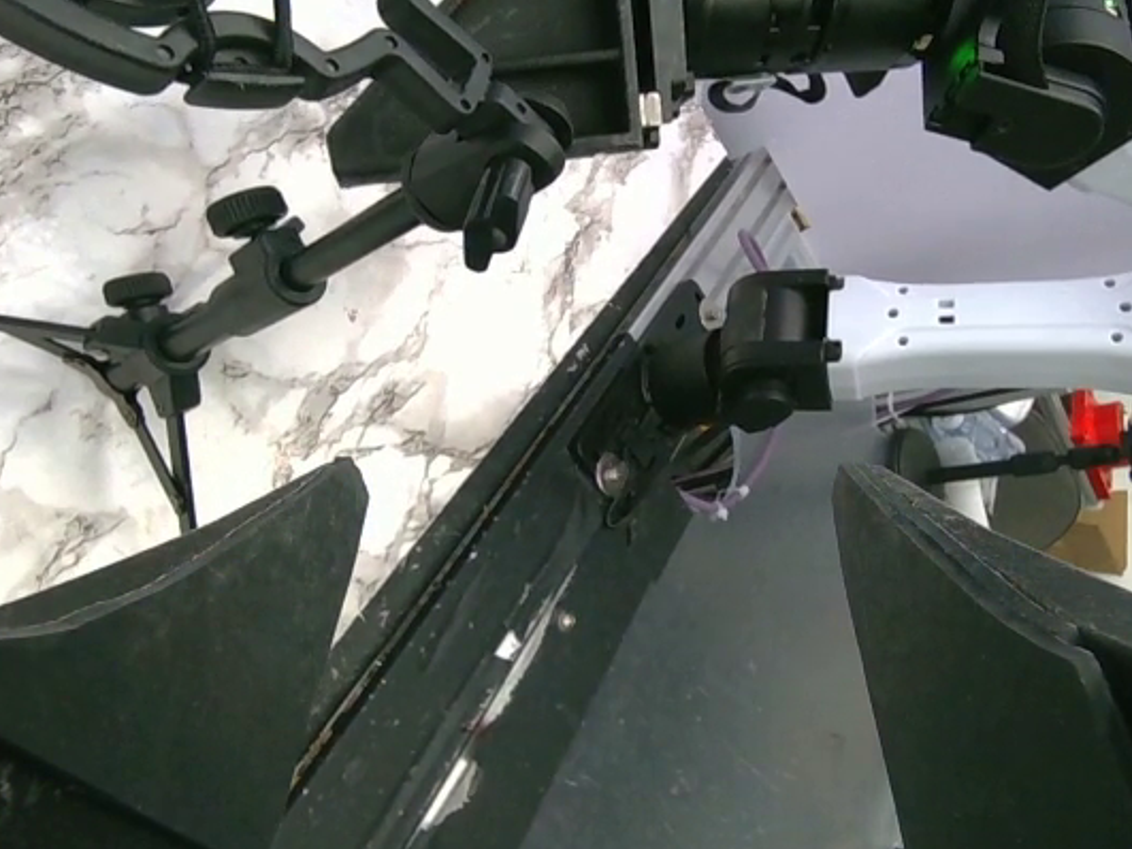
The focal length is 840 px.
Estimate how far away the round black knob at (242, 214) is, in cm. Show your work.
Physical size: about 2.2 cm
Edges: (211, 230), (280, 196)
Apparent size = sqrt((280 - 211)^2 + (230 - 196)^2) = 77 px
Distance from the camera = focal length * physical size / apparent size = 840 * 2.2 / 77 = 24.0 cm
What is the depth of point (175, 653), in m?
0.087
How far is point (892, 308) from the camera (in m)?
0.480
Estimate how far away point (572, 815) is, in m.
0.468
